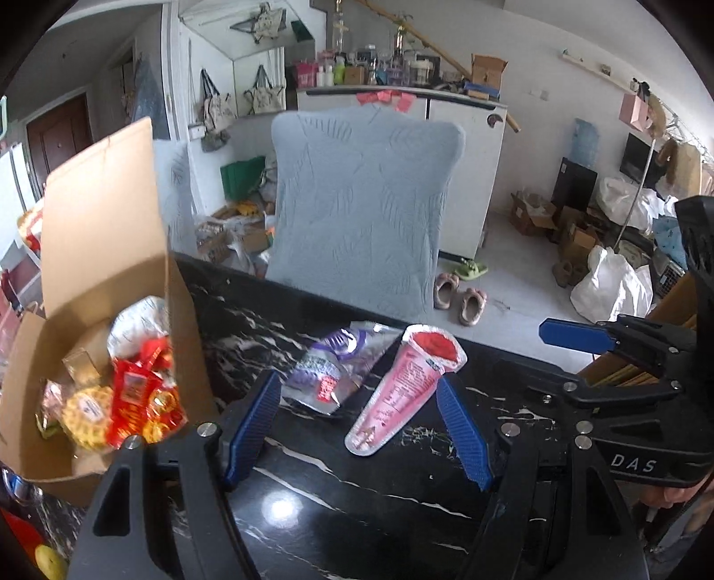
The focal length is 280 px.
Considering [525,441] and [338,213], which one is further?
[338,213]

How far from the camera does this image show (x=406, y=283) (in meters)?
0.591

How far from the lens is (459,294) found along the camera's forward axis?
1415mm

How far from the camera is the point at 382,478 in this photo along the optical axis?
18.6 cm

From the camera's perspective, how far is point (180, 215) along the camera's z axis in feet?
1.576

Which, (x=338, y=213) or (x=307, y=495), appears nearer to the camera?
(x=307, y=495)

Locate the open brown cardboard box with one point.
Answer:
(103,250)

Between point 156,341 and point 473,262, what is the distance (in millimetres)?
1608

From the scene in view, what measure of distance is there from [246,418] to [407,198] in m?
0.544

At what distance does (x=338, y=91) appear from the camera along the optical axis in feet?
3.879

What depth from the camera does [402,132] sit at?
19.77 inches

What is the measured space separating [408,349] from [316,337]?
0.099 m

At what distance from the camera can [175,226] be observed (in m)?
0.488

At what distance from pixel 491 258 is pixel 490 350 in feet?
5.416

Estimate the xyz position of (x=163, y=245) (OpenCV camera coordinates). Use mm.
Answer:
(-232, -69, 266)

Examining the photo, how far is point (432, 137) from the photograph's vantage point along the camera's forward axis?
47.2 centimetres

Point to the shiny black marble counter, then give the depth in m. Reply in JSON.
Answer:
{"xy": [357, 504], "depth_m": 0.170}

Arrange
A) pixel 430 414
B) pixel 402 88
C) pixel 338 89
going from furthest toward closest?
pixel 338 89
pixel 402 88
pixel 430 414

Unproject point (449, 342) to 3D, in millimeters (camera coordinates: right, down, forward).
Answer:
(98, 43, 274)
